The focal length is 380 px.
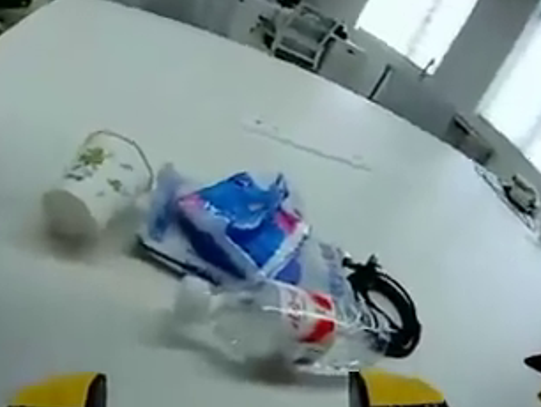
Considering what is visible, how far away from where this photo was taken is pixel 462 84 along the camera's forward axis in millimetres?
2822

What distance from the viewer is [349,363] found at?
0.302m

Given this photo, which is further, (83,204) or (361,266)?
(361,266)

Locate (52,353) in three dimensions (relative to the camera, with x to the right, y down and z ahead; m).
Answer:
(-0.135, 0.095, 0.192)

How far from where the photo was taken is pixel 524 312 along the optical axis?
61.2cm

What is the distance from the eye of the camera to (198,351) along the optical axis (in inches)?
9.86

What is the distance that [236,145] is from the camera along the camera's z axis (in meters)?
0.523

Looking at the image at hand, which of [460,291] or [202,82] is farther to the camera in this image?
[202,82]

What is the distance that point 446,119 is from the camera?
1.736 meters

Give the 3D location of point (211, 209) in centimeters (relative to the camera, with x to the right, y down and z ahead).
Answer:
(-5.4, 0.6, 33.9)

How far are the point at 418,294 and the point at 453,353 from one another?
9.3 centimetres

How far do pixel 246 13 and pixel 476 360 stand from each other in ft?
10.853

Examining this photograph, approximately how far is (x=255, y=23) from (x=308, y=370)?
342.2cm

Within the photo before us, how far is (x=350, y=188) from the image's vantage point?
23.60 inches

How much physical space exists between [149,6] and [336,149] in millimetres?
747

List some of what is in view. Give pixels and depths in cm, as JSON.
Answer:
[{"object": "bottle", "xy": [264, 319], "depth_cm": 24.7}, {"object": "paper cup", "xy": [91, 184], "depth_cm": 24.5}]

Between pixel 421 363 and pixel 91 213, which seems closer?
pixel 91 213

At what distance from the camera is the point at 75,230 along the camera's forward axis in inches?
9.98
